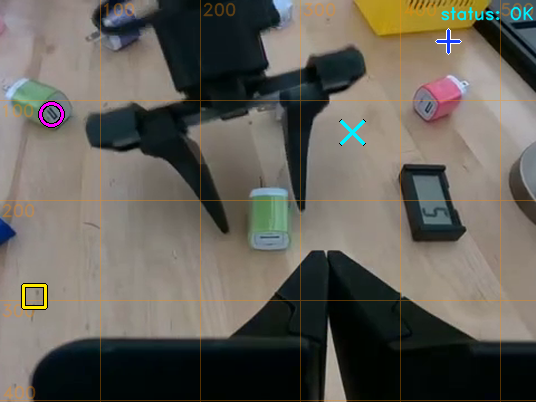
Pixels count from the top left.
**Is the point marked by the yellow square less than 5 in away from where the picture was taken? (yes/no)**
no

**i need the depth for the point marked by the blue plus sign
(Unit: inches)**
~16.1 in

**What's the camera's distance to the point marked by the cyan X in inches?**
~12.8 in

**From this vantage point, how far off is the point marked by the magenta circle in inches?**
~12.3 in

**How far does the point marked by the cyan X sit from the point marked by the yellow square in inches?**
~10.7 in

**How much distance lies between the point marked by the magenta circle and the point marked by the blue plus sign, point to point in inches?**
~16.5 in

